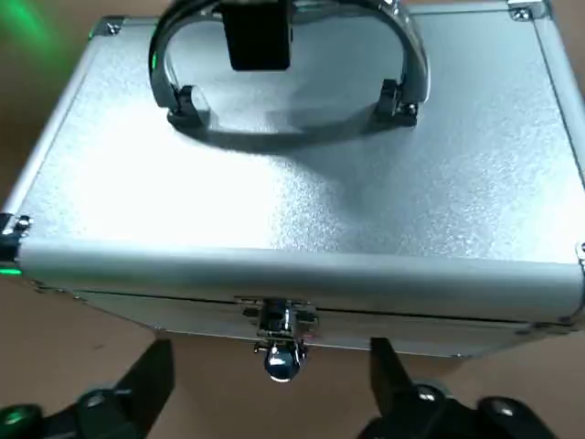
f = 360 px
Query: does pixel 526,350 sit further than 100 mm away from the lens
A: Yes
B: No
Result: A
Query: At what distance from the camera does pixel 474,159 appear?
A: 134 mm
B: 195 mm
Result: A
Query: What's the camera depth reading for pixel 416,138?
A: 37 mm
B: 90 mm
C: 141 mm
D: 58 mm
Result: C
